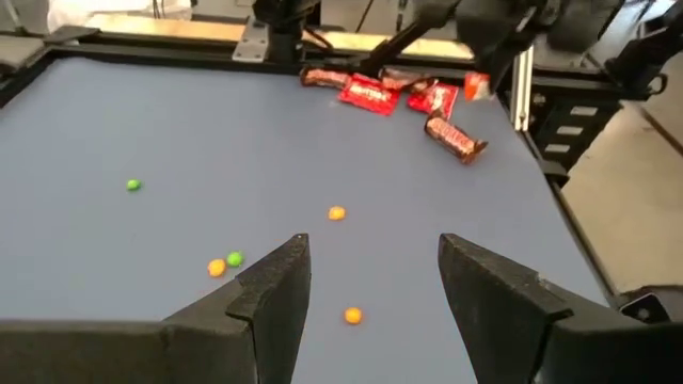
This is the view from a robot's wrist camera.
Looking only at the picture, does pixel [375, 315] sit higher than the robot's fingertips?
No.
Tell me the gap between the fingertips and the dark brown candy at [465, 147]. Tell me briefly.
About 14.9 in from the dark brown candy at [465, 147].
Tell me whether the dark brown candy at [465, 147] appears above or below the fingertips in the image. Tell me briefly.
The dark brown candy at [465, 147] appears above the fingertips in the image.
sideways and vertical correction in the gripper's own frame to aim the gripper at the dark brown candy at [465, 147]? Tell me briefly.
You'd move 5.8 in to the right and 1.6 in down.
